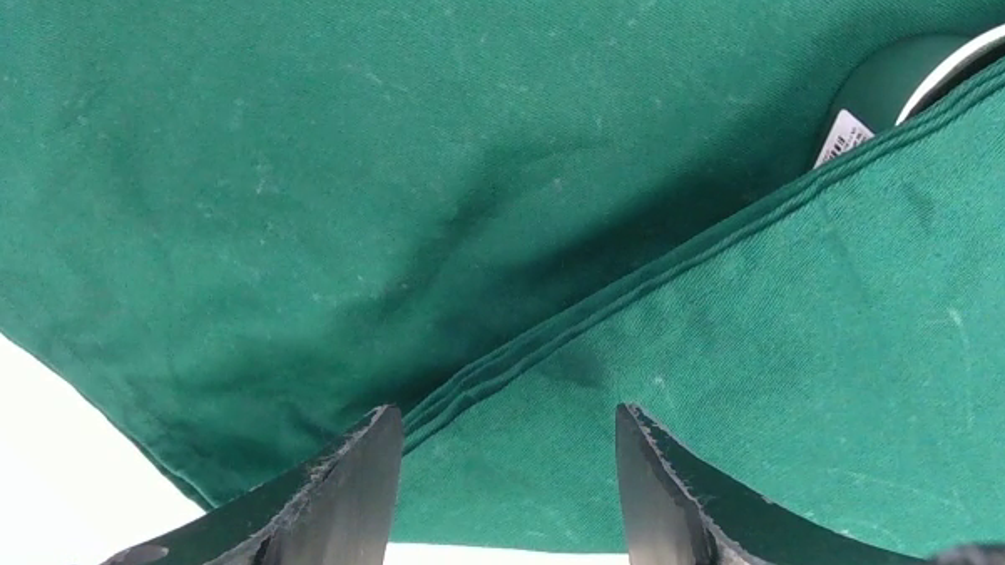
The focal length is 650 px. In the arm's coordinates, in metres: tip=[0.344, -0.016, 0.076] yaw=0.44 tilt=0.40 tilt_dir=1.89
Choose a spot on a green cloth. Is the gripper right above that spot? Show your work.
Green cloth: at (331, 146)
Where the gripper would land: (507, 303)
Error right in the image ≈ -0.047 m
Error up in the image ≈ 0.049 m
Image right, in the arm's axes = (cos(yaw), sin(yaw)) = (cos(0.44), sin(0.44)) = (0.905, 0.426)
Image up, in the arm's axes = (-sin(yaw), cos(yaw)) = (-0.426, 0.905)
Move = error right × image right + error up × image up = -0.047 × (0.905, 0.426) + 0.049 × (-0.426, 0.905) = (-0.063, 0.024) m
Goal = tip + move = (0.344, -0.016) + (-0.063, 0.024) = (0.281, 0.008) m
Distance to move = √((-0.063)² + 0.024²) = 0.067 m
Lined up (within 0.02 m)? 0.067 ≥ 0.02, so no
